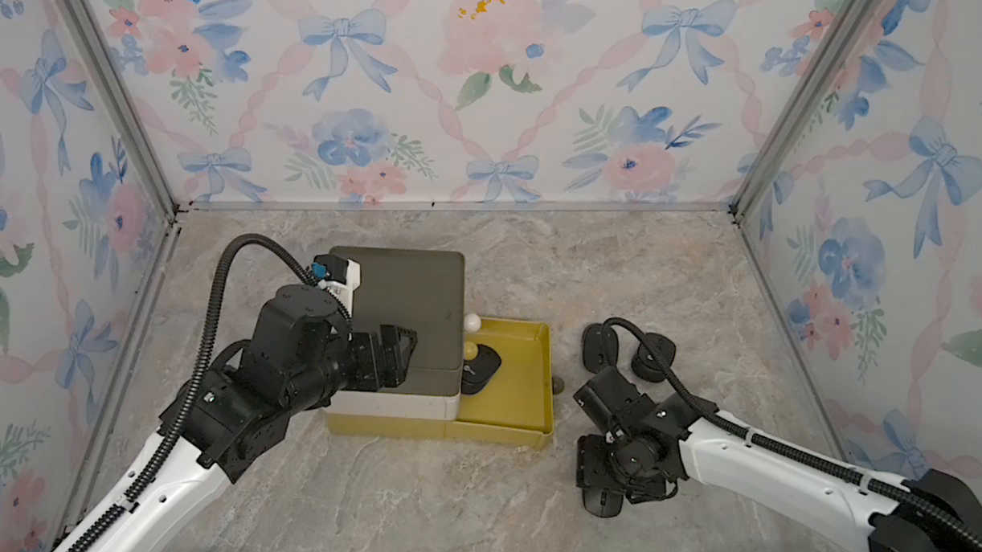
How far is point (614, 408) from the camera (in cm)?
70.1
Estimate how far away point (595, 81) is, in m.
1.06
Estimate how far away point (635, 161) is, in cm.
119.6
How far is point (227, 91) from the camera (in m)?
1.06
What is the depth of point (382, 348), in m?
0.64
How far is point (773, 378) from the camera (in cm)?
99.7
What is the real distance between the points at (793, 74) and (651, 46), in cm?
26.5
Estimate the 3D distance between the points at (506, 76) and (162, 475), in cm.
85.1
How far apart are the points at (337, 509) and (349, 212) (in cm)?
59.9
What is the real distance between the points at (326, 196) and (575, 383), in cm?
62.7
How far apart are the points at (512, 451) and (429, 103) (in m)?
0.62
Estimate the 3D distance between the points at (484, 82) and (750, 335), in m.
0.64
